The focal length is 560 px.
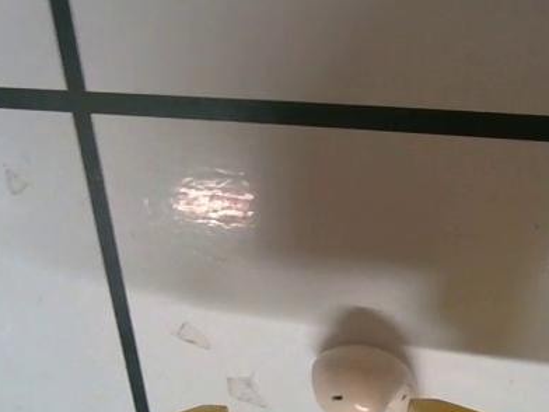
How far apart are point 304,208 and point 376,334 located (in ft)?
0.10

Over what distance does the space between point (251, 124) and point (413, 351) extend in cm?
5.3

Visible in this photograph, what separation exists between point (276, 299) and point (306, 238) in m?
0.02

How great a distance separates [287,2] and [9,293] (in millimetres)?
91

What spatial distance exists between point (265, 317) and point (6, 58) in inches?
2.65

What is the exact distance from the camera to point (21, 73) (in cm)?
10.2

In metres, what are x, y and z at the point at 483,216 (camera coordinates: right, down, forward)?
(0.035, 0.002, 0.089)

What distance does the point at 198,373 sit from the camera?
4.84 inches

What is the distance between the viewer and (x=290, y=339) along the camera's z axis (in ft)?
0.37

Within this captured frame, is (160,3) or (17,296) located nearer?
(160,3)

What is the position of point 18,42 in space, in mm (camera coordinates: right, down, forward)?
(-44, -28, 99)

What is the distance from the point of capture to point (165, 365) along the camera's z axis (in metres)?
0.12

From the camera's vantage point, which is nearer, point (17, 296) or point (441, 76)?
point (441, 76)

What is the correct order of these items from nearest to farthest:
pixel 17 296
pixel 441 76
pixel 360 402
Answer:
pixel 441 76 < pixel 360 402 < pixel 17 296

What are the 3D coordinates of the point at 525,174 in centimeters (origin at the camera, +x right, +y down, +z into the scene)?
(3.9, -0.5, 8.4)

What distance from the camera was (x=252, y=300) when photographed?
0.360 ft

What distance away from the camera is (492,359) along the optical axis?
101mm

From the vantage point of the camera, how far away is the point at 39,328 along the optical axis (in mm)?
130

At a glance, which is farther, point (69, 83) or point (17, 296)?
point (17, 296)

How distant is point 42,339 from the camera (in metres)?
0.13

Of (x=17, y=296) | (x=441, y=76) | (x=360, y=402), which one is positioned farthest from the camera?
(x=17, y=296)

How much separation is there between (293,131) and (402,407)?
59mm

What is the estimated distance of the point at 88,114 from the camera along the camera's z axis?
3.99 inches
